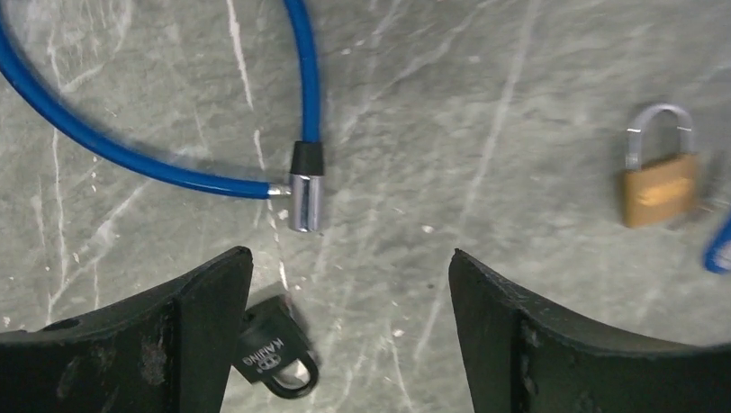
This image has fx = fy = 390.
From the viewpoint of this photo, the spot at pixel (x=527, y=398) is 77 mm away.
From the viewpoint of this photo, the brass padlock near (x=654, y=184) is 322 mm away.
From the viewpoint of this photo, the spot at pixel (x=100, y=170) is 254 mm away.
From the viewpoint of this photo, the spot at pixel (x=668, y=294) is 379 mm away.
